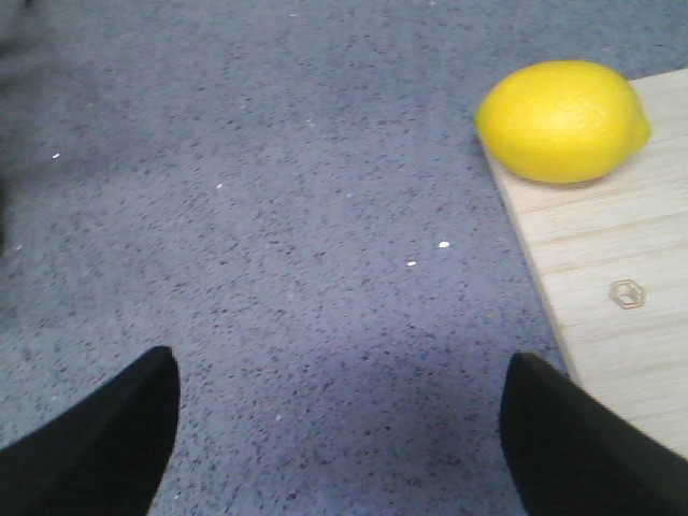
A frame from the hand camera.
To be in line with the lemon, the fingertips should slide 11.3 cm to the right.
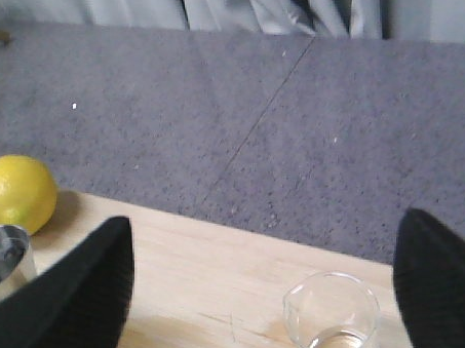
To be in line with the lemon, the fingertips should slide 19.3 cm to the left.
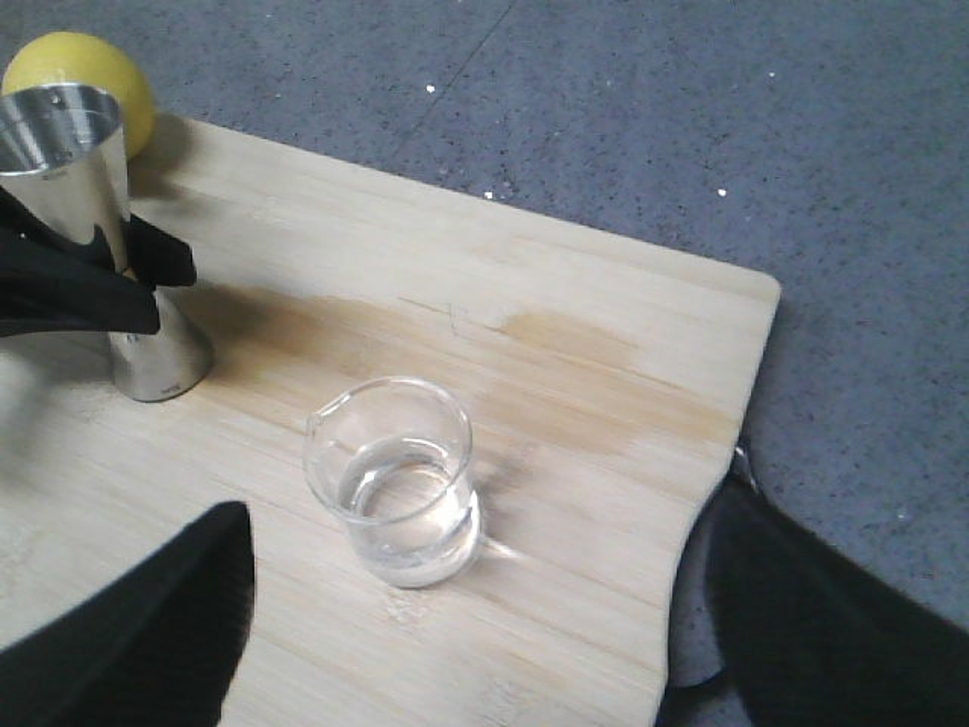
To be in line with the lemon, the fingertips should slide 19.2 cm to the left.
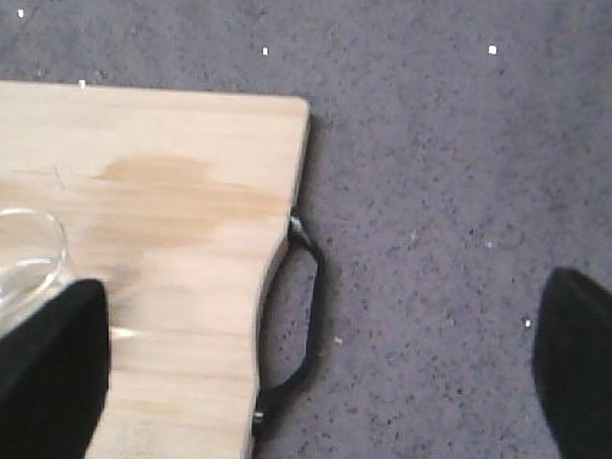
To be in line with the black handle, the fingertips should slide 2.4 cm to the left.
